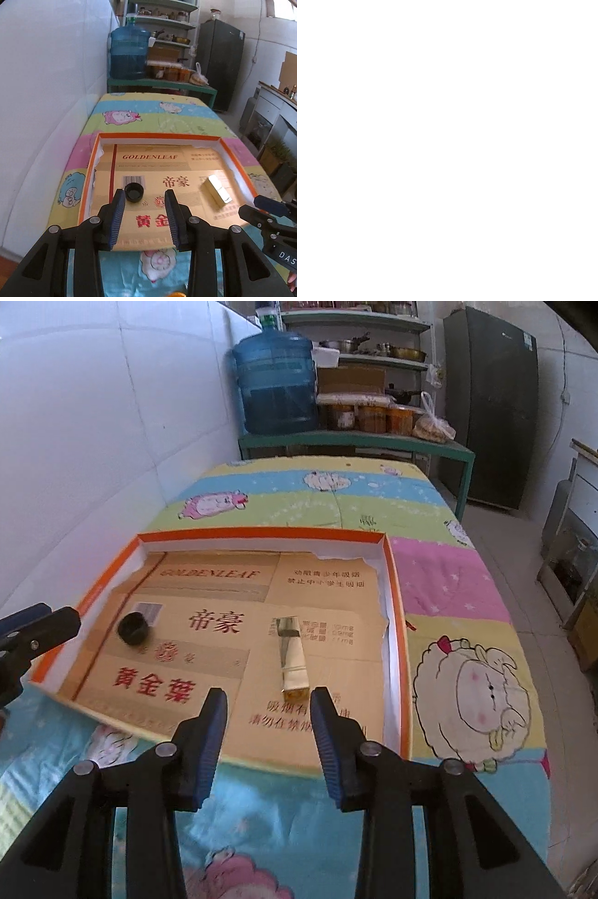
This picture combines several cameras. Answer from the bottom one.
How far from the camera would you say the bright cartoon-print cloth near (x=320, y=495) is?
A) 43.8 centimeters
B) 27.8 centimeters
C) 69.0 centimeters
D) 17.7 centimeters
A
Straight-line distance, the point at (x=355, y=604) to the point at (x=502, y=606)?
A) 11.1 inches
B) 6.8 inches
B
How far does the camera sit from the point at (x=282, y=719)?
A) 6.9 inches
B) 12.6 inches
A
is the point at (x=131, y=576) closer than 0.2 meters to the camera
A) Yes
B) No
B
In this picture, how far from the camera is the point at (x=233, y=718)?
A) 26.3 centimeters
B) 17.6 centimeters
B
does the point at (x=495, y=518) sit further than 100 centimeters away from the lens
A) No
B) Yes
B
